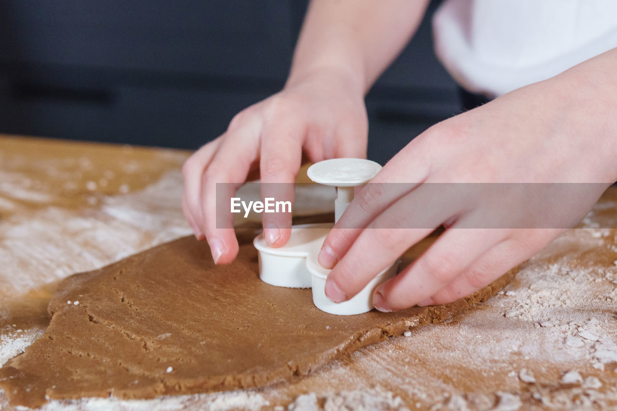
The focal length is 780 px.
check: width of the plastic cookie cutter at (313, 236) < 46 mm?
Nope.
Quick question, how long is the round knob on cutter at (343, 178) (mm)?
32
